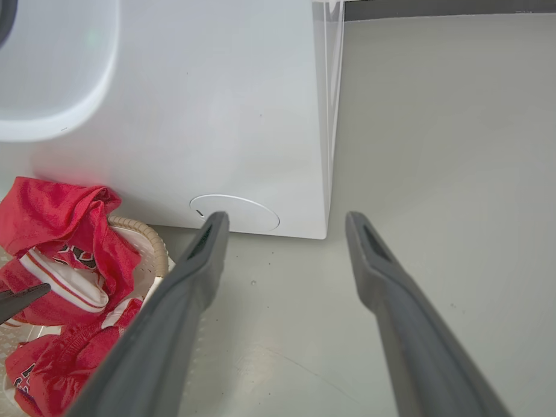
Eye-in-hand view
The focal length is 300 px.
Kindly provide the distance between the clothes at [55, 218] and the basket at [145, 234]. 0.103 m
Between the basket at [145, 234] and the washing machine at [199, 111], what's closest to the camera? The washing machine
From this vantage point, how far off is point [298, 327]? 0.385 m
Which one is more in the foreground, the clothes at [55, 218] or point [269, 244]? The clothes at [55, 218]
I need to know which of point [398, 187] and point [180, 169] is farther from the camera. Point [398, 187]
